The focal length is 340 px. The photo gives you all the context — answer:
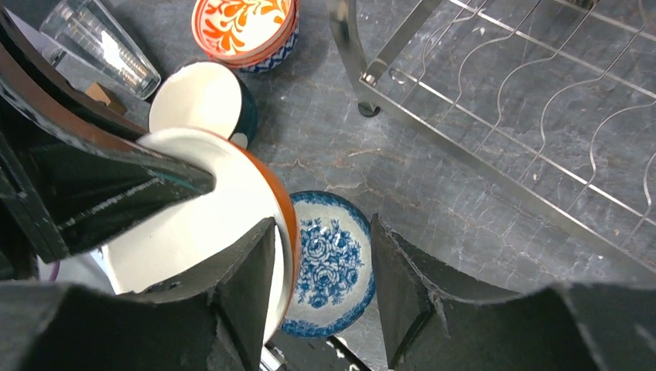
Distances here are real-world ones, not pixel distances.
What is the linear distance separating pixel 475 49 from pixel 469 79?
3.3 centimetres

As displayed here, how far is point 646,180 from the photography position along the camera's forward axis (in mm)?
270

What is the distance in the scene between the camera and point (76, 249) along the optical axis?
156 mm

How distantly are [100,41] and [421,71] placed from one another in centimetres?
38.3

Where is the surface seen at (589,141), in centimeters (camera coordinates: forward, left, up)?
(28.8, -22.9, 4.0)

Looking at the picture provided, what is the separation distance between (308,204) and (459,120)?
0.167 meters

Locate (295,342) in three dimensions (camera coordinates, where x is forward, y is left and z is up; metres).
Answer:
(0.317, 0.030, -0.148)

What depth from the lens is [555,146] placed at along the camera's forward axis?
0.295 m

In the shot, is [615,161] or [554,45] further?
[554,45]

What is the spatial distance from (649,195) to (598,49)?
13.9 centimetres

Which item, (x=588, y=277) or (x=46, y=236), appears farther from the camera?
(x=588, y=277)

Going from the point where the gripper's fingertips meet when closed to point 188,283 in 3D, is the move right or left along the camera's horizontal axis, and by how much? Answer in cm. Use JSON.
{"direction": "left", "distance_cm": 3.0}

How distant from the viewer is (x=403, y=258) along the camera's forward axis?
95 millimetres

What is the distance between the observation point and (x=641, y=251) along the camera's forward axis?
0.260 metres

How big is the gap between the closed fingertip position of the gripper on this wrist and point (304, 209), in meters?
0.159

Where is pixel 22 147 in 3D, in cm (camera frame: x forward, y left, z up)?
(12.0, 11.0, 1.4)

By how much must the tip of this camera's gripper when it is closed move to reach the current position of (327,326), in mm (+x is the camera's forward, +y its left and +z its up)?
(115, -3, -95)

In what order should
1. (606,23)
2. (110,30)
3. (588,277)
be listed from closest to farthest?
(588,277)
(606,23)
(110,30)

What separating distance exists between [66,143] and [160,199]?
0.191 feet

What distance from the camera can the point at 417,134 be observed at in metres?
0.332

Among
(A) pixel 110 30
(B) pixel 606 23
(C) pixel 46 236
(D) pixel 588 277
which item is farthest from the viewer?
(A) pixel 110 30

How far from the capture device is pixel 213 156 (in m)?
0.177

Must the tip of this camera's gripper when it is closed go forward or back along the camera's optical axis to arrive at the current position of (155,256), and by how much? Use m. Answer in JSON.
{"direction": "forward", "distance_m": 0.043}

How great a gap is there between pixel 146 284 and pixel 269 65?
25.2 cm

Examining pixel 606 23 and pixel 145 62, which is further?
pixel 145 62

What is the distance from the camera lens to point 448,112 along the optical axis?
32.8 cm

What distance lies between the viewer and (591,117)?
0.292m
